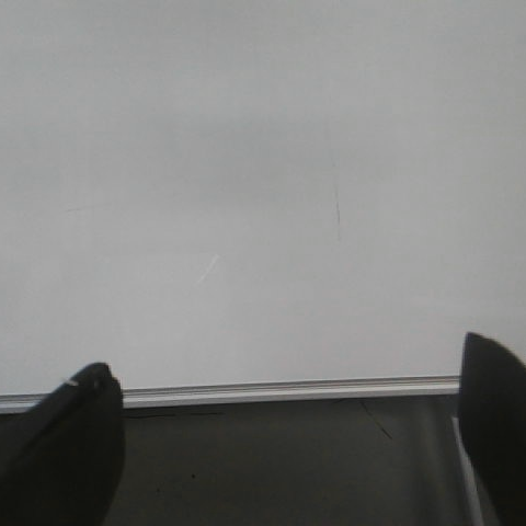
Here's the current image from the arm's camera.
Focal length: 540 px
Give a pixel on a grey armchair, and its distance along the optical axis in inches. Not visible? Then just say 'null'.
null

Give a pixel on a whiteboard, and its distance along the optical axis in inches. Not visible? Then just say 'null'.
(266, 132), 13.2 in

